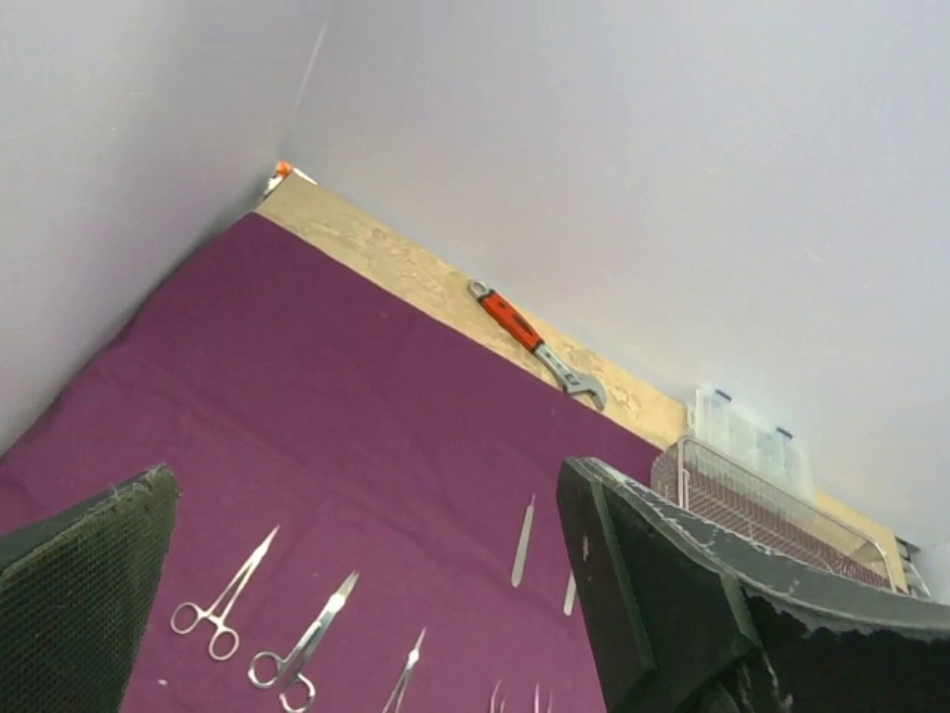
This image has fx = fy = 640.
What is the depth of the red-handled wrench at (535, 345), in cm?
89.0
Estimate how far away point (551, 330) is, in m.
0.946
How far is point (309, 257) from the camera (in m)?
0.821
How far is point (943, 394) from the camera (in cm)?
84.9
